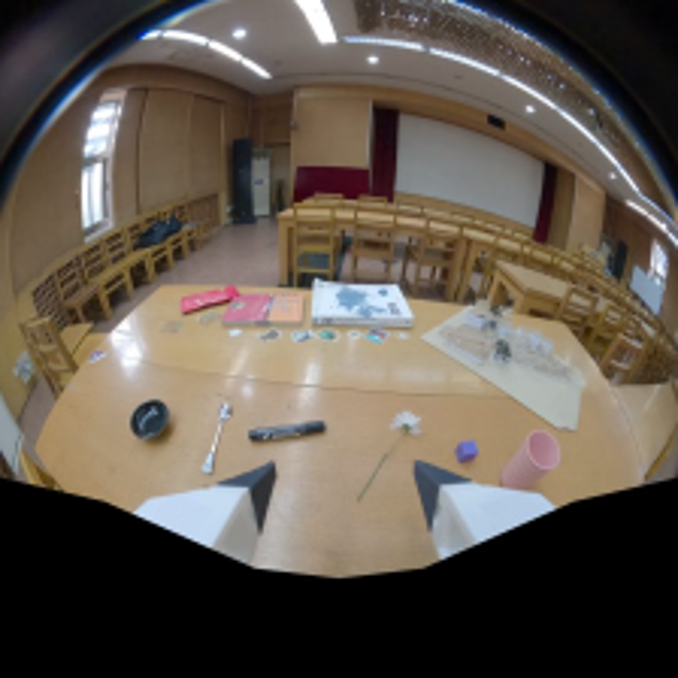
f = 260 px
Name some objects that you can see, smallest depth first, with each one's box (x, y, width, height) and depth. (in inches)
1. pink cup: [502, 430, 58, 60], 13.8 in
2. purple cube: [457, 439, 21, 24], 15.8 in
3. black bowl: [130, 400, 40, 39], 16.3 in
4. black marker: [248, 421, 79, 21], 16.6 in
5. silver spoon: [203, 403, 30, 72], 18.2 in
6. white flower: [390, 412, 31, 24], 18.8 in
7. beige paper sheet: [421, 309, 163, 121], 20.2 in
8. pink booklet: [221, 294, 51, 30], 29.9 in
9. pink booklet: [182, 285, 57, 30], 31.5 in
10. wooden chair: [294, 206, 45, 82], 94.8 in

